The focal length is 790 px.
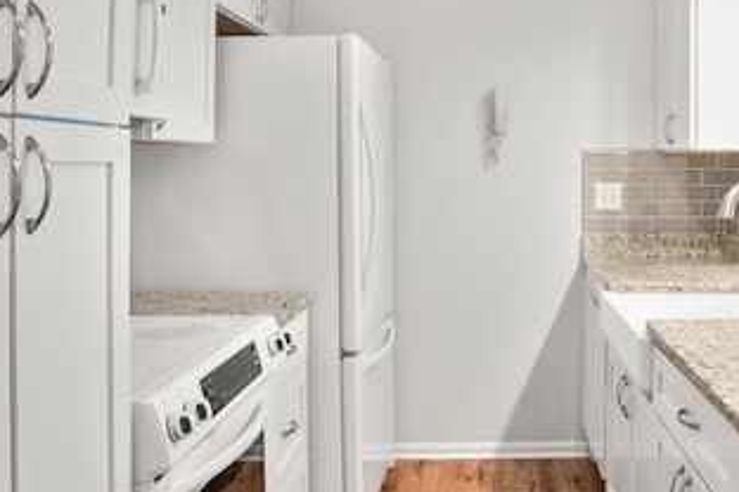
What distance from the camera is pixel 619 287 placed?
2.69 meters

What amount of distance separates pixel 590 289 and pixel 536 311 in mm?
315

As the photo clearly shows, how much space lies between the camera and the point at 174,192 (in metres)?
2.68

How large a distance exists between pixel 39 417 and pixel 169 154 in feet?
5.30

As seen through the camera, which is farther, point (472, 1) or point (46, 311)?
point (472, 1)

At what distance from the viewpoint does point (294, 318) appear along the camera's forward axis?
250 cm

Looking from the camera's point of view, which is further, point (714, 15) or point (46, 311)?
point (714, 15)

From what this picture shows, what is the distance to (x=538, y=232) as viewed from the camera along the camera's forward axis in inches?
134

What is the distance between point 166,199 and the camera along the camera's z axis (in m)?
2.69

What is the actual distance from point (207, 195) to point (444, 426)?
1564 mm

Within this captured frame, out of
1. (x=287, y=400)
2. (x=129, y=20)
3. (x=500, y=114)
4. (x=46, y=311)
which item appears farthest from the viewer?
(x=500, y=114)

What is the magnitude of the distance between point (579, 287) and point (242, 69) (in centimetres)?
170

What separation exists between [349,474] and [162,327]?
0.90 meters

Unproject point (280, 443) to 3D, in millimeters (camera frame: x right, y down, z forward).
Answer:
(-232, 550, 2344)

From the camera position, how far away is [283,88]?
102 inches

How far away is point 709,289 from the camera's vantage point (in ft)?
8.71

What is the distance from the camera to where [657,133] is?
326 cm

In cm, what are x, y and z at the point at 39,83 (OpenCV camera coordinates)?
(-42, -21, 111)

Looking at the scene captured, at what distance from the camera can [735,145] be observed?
9.05ft

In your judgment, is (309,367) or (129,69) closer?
(129,69)

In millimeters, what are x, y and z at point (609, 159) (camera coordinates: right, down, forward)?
(1057, -379, 3326)

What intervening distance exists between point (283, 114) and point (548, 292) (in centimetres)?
148

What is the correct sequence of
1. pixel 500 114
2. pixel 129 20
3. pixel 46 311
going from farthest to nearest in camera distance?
pixel 500 114, pixel 129 20, pixel 46 311
